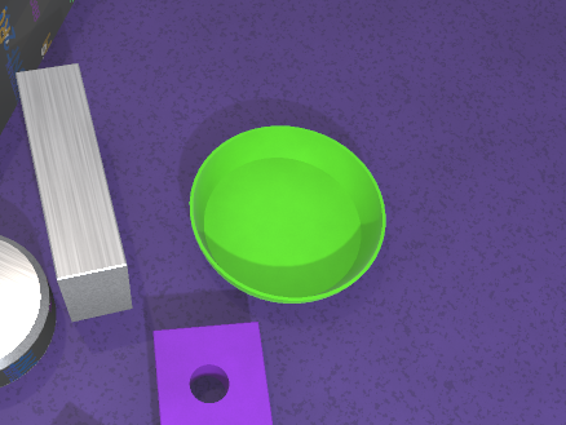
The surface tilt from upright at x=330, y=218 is 90°.
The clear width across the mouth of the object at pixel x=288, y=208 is 11.6 cm.
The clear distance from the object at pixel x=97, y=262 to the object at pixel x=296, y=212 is 4.4 cm.
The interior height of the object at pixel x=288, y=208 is 2.2 cm.
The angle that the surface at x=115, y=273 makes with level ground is 88°.
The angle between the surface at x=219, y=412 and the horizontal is 0°.
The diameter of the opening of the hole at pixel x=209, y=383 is 2.2 cm.
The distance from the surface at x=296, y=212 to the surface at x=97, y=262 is 14.7 cm.
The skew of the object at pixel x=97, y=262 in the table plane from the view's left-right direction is 73°.
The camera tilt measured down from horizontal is 60°.
